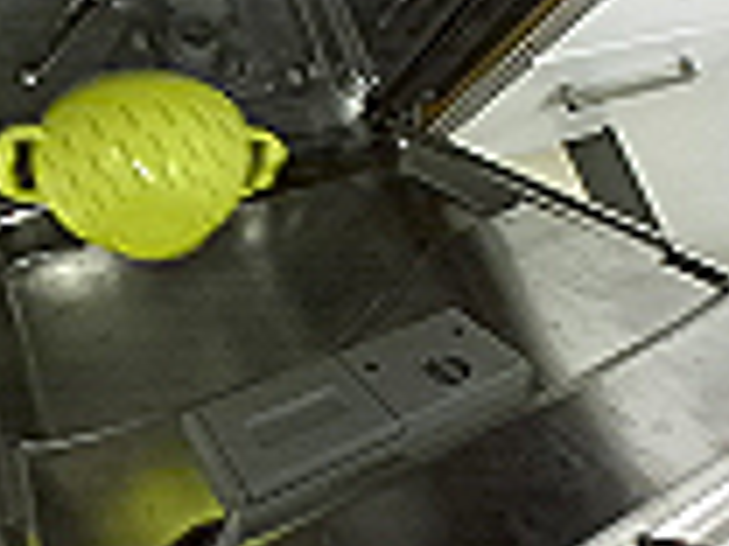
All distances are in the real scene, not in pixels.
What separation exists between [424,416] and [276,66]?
0.42m

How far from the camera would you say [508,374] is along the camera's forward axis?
1.097 ft

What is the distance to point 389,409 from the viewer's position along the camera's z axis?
314mm

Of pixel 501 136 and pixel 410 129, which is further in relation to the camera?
pixel 501 136

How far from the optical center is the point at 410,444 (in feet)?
0.99

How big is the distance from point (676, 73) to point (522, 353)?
2.546 ft

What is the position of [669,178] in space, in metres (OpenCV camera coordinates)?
(0.555, -0.173, 1.202)

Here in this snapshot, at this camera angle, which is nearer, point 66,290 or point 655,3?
point 66,290

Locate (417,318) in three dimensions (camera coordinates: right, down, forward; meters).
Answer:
(0.033, 0.029, 0.411)

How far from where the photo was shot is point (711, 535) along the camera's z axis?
24.2 cm

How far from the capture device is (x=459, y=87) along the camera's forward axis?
2.359 feet

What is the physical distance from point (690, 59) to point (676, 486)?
872mm

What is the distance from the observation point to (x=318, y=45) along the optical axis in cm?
62.0

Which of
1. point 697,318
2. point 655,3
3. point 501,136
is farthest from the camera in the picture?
point 501,136

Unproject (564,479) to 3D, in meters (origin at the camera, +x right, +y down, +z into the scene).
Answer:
(0.078, 0.082, 0.256)

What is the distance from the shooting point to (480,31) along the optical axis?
2.281ft

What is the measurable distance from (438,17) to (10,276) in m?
0.46

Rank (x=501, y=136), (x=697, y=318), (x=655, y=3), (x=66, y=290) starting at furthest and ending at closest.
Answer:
(x=501, y=136) > (x=655, y=3) > (x=66, y=290) > (x=697, y=318)

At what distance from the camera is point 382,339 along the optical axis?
0.37 metres

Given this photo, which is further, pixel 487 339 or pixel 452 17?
pixel 452 17

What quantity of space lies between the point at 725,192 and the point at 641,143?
17.5 cm

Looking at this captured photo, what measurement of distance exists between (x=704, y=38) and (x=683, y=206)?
1.206ft

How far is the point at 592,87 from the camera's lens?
886 mm
